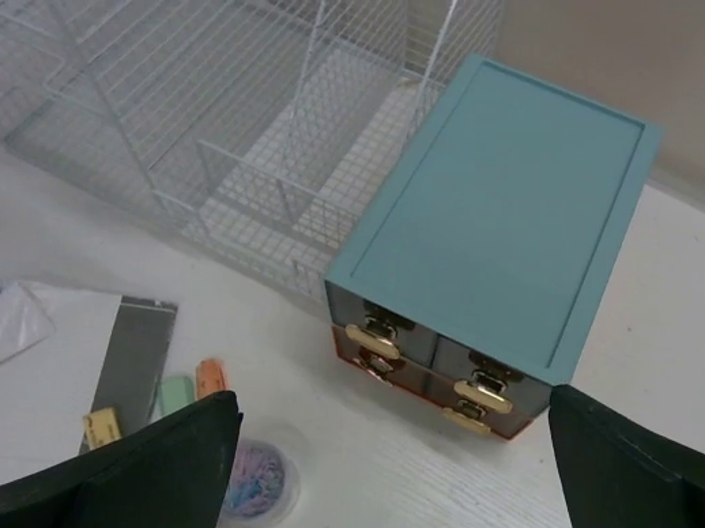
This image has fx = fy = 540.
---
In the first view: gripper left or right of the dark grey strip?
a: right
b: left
a: right
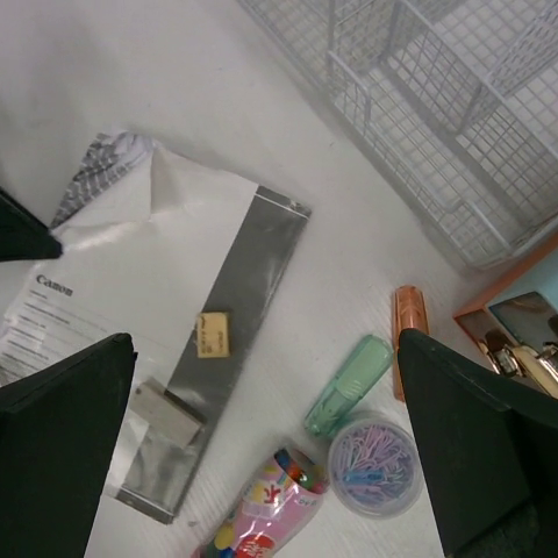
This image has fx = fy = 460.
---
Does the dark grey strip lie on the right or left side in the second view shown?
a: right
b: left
b: left
